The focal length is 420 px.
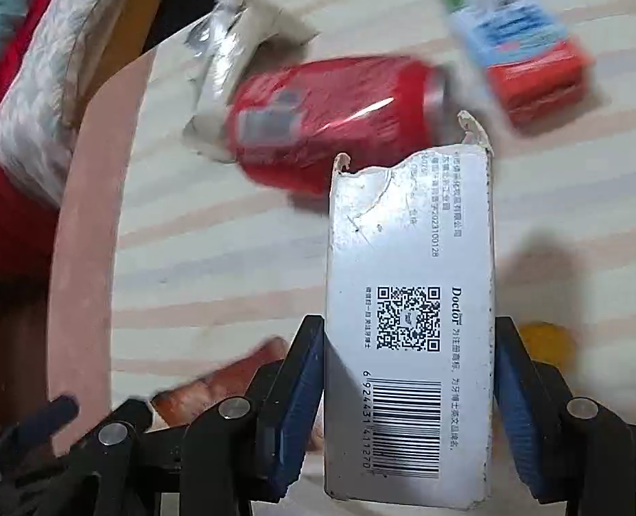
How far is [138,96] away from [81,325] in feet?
0.759

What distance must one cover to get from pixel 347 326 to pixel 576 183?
143 millimetres

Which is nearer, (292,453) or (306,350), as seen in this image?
(292,453)

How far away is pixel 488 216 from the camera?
3.93 inches

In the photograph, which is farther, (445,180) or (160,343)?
(160,343)

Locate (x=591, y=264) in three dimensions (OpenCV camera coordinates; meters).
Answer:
(0.123, 0.005, 0.164)

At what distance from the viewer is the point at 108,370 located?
32.0 centimetres

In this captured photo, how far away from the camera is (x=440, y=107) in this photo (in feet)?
0.558

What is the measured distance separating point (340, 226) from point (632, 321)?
5.57 inches

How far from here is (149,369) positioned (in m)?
0.292

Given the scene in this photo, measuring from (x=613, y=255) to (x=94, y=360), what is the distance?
39.0 centimetres

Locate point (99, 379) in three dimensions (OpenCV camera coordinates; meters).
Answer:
(-0.195, 0.108, 0.325)

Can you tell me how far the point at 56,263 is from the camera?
407mm

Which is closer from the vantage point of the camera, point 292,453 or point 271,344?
point 292,453

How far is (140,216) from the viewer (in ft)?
1.094

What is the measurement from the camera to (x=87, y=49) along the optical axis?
545 millimetres

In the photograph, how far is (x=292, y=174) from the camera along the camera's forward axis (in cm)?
20.3

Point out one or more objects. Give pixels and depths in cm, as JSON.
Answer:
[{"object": "red can", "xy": [335, 117], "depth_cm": 18.2}]
